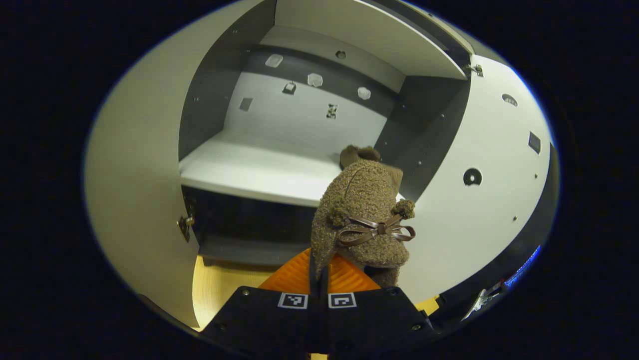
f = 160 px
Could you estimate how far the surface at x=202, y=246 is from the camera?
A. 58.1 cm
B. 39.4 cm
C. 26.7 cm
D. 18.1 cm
C. 26.7 cm
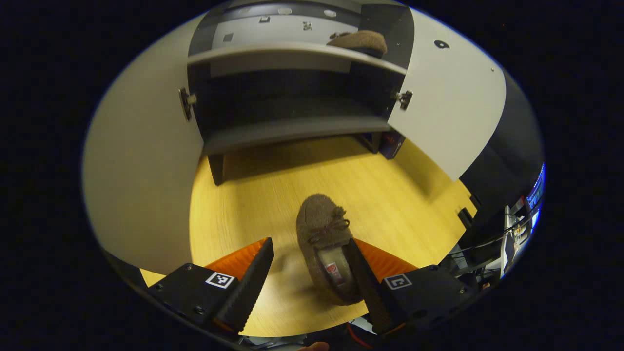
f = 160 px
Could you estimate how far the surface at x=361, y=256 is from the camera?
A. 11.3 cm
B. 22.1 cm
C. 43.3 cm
A. 11.3 cm
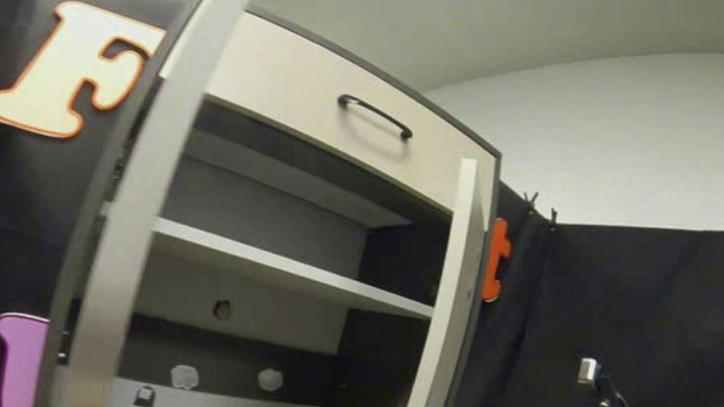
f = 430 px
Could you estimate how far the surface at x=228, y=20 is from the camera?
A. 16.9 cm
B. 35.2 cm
A. 16.9 cm
